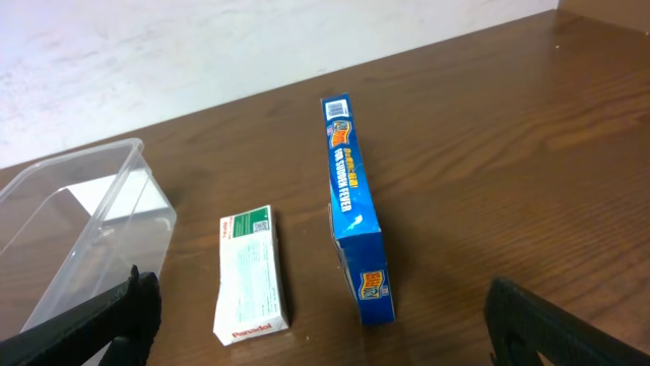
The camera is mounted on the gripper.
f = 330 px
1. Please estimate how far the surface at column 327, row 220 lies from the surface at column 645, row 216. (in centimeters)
25.8
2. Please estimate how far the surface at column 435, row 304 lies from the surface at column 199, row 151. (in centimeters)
38.4
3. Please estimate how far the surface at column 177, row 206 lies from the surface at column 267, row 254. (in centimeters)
17.9
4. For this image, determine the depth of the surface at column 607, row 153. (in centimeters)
31.4
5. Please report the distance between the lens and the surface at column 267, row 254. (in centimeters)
27.6
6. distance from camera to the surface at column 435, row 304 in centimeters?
24.0
